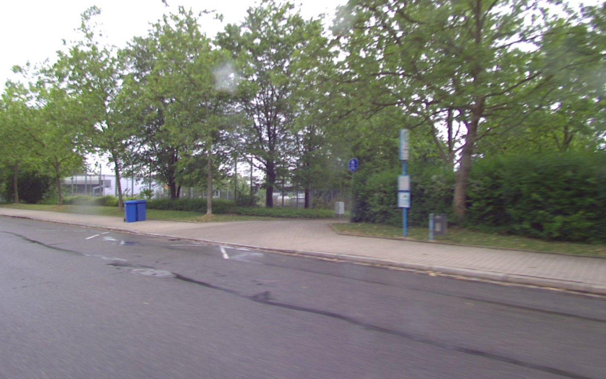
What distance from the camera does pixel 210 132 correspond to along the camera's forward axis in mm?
21231

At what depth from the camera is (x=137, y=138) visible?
26.1 m

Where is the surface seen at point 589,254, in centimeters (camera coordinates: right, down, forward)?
(673, 148, 1011)

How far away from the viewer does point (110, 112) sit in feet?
87.7

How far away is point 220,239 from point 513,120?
59.5 ft

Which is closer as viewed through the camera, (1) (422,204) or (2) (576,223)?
(2) (576,223)

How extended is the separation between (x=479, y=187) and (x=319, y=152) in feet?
42.0

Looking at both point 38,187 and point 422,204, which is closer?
point 422,204

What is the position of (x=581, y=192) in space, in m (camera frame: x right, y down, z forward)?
(7.30, 0.08, 11.25)

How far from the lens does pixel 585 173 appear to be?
11.2m

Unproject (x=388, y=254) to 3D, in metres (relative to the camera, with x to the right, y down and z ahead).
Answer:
(2.11, 1.57, 10.34)

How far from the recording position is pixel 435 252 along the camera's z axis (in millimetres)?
10555

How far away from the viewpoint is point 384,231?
48.0ft

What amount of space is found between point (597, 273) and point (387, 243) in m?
5.12

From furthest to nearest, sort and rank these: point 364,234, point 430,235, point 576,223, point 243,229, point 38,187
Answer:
point 38,187
point 243,229
point 364,234
point 430,235
point 576,223

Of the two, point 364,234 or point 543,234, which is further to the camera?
point 364,234

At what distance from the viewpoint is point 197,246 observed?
12.0m

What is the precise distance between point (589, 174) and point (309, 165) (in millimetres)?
18112

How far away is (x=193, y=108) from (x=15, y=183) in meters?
29.2

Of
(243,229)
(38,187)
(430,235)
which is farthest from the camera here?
(38,187)

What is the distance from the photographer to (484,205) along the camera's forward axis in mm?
13599

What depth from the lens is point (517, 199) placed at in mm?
12560

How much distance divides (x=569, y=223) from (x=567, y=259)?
2263 mm
